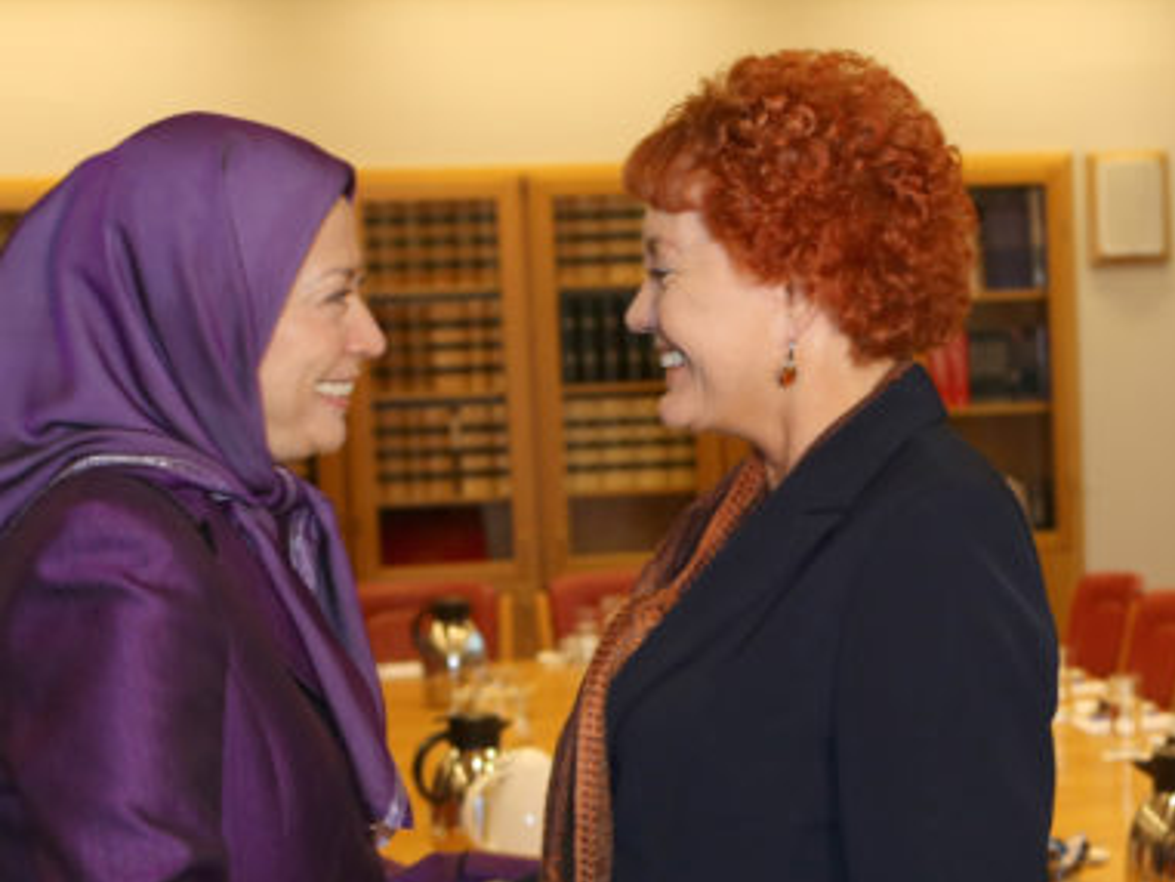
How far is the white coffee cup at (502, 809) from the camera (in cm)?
392.4
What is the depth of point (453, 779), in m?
4.355
